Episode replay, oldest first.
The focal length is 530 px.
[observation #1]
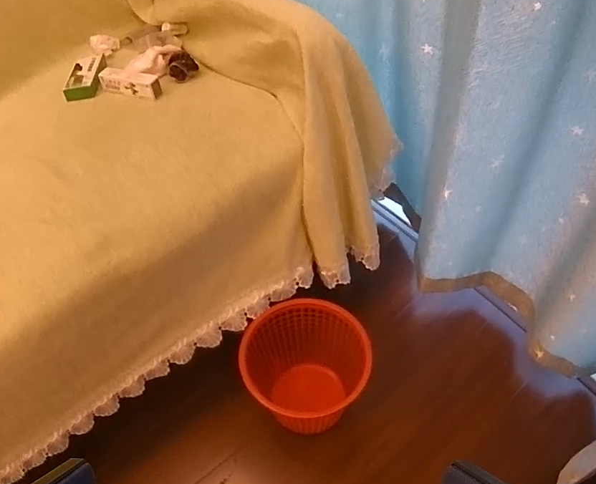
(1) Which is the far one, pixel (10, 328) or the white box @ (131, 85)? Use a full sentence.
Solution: Between pixel (10, 328) and the white box @ (131, 85), the greater distance from the camera belongs to the white box @ (131, 85).
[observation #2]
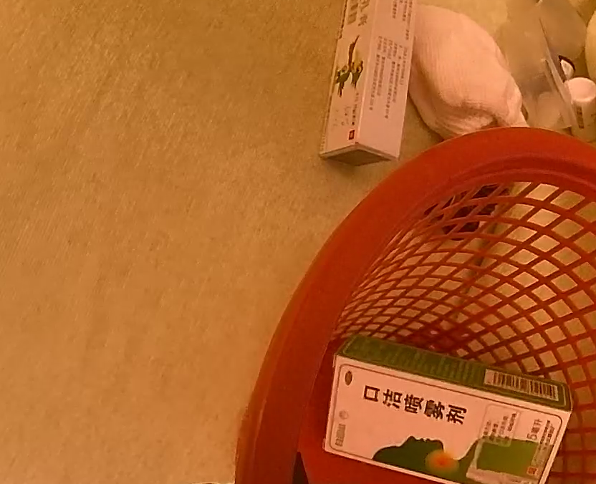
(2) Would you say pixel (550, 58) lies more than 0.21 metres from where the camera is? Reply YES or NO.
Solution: YES
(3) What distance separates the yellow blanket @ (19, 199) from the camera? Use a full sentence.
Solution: Along the camera's viewing axis, the yellow blanket @ (19, 199) is 0.221 metres out.
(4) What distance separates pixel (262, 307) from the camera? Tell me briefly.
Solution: Pixel (262, 307) has a depth from the camera of 0.260 metres.
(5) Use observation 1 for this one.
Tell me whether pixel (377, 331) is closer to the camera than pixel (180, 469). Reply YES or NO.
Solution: NO
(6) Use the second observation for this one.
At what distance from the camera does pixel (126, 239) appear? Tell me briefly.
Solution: Along the camera's viewing axis, pixel (126, 239) is 0.240 metres out.
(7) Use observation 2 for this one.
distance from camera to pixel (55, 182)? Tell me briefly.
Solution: Pixel (55, 182) lies at roughly 0.227 metres from the camera.
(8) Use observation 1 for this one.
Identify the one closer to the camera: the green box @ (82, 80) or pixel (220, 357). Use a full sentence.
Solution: Of the green box @ (82, 80) and pixel (220, 357), the one in front from the camera's view is the green box @ (82, 80).
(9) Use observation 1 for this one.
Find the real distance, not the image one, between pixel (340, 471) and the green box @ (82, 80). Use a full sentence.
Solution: The green box @ (82, 80) lies at a distance from pixel (340, 471) of about 0.828 metres.
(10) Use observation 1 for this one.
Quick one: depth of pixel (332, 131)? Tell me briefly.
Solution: The depth of pixel (332, 131) is 0.793 metres.
